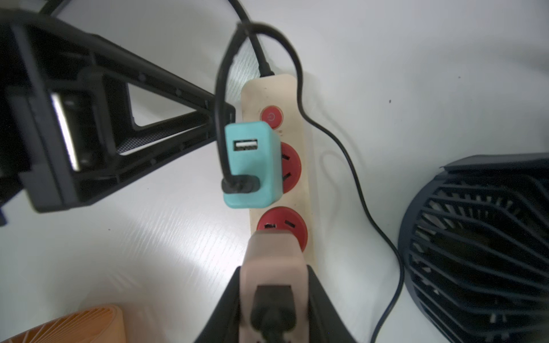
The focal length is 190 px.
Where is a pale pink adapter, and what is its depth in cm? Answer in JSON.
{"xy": [273, 261], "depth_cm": 7.2}
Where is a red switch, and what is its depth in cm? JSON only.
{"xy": [272, 117], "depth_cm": 14.2}
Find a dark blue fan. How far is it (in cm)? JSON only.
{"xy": [475, 252], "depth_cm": 10.9}
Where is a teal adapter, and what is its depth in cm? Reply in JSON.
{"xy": [252, 166], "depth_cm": 9.1}
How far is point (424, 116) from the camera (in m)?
0.160
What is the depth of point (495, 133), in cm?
15.2
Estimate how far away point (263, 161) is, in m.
0.091
